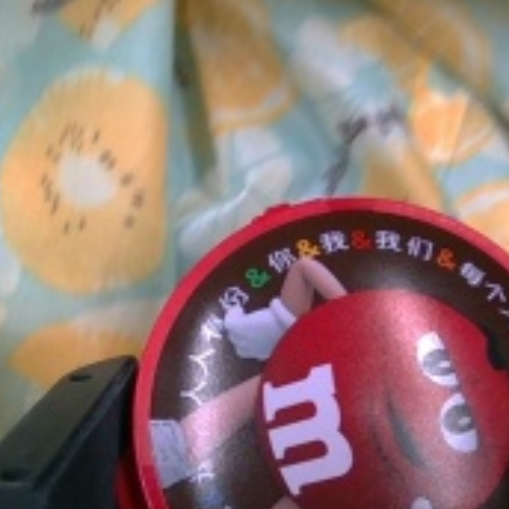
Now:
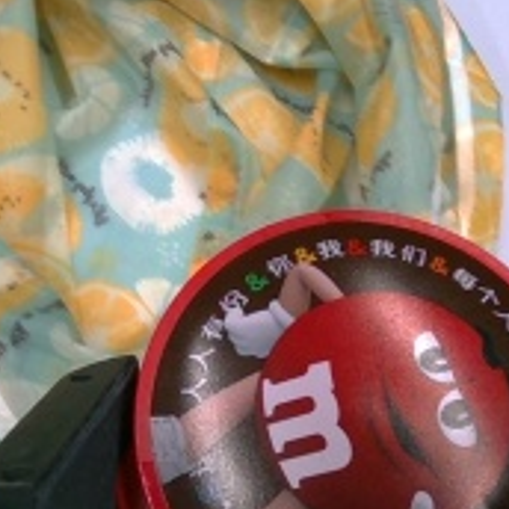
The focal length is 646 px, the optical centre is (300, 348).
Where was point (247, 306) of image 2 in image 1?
moved
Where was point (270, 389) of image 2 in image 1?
moved
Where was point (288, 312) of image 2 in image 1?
moved
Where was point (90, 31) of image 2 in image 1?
[257, 61]
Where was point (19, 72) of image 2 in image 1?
[130, 157]
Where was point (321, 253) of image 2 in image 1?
moved
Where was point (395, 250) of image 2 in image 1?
moved
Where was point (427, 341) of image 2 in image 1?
moved
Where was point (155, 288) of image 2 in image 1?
out of view
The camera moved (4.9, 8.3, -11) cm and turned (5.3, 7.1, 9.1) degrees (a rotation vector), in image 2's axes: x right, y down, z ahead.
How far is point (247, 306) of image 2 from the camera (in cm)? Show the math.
Match in image 1: it moved, so can't triangulate
Depth by eye ≈ 9.1 cm
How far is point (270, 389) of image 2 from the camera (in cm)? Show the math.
Match in image 1: it moved, so can't triangulate
Depth by eye ≈ 8.9 cm
